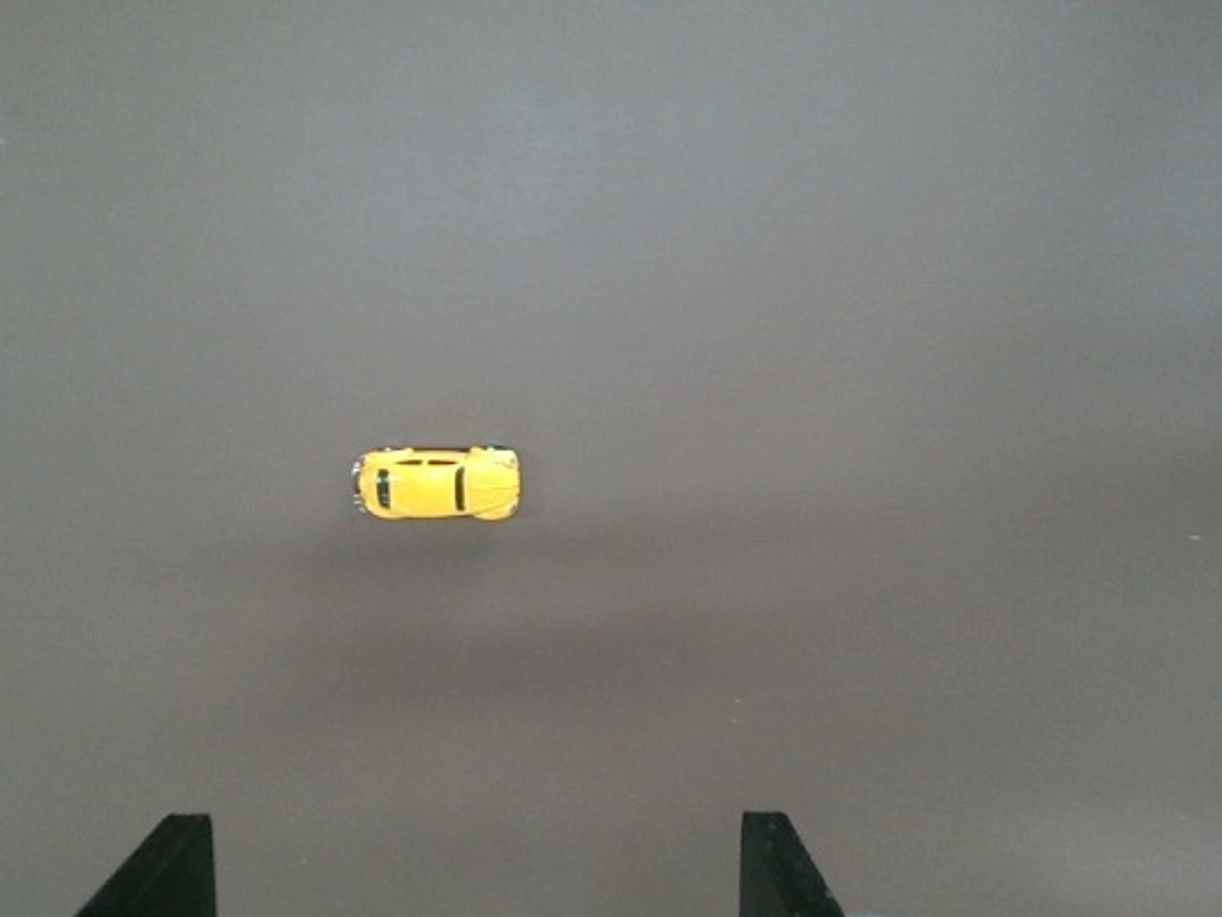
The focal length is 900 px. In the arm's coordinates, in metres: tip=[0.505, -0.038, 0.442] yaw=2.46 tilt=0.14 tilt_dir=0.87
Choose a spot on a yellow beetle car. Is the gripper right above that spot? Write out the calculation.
Yellow beetle car: at (403, 483)
Where the gripper would land: (521, 428)
Offset right in the image ≈ -0.076 m
Offset up in the image ≈ -0.028 m
Image right, in the arm's axes = (cos(yaw), sin(yaw)) = (cos(2.46), sin(2.46)) = (-0.777, 0.630)
Image up, in the arm's axes = (-sin(yaw), cos(yaw)) = (-0.630, -0.777)
Move = offset right × image right + offset up × image up = -0.076 × (-0.777, 0.630) + (-0.028) × (-0.630, -0.777) = (0.077, -0.026) m
Goal = tip + move = (0.505, -0.038) + (0.077, -0.026) = (0.582, -0.064) m
Distance to move = √(0.077² + (-0.026)²) = 0.081 m
Lined up (within 0.02 m)? 0.081 ≥ 0.02, so no
